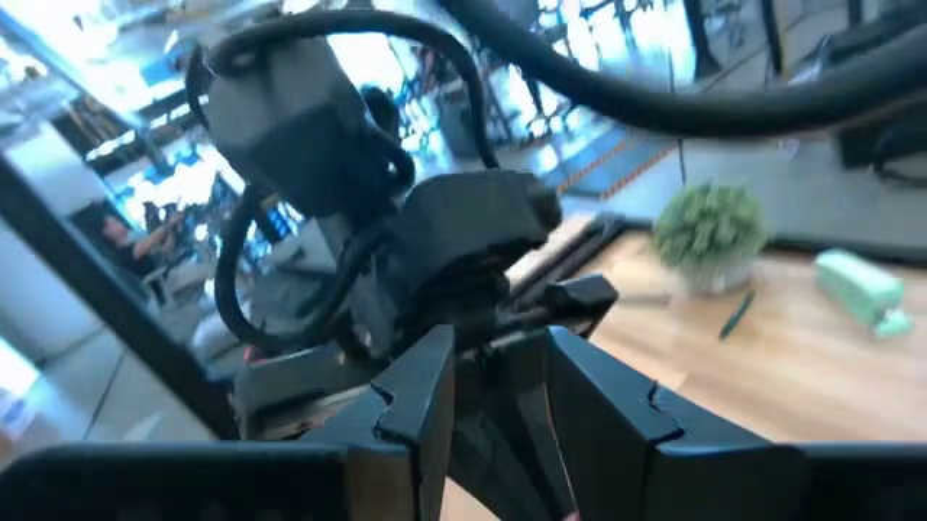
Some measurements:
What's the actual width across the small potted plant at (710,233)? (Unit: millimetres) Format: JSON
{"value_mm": 136}
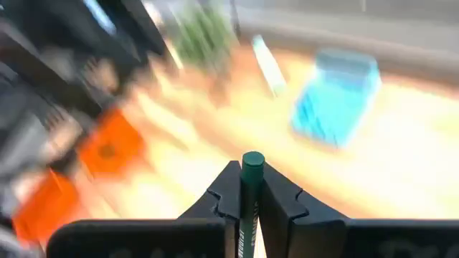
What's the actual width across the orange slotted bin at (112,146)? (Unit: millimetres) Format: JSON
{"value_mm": 153}
